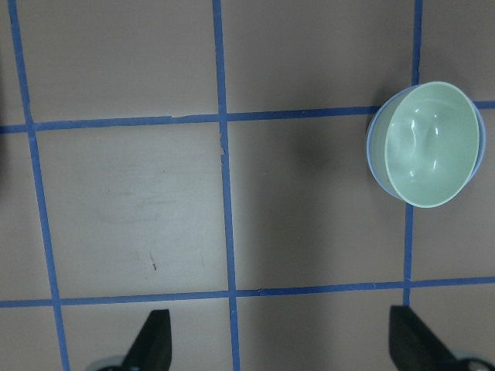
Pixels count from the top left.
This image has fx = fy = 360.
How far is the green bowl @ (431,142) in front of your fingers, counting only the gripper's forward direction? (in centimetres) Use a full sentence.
Only counting the approach direction, the green bowl @ (431,142) is forward of the fingertip plane by 29.4 cm.
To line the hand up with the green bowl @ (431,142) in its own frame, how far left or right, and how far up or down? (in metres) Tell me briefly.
Shift 0.209 m to the right and 0.080 m up.
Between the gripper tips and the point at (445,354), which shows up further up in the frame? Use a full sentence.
The gripper tips are further up in the frame.
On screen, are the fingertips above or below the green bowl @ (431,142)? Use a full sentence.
The fingertips appear below the green bowl @ (431,142) in the photo.
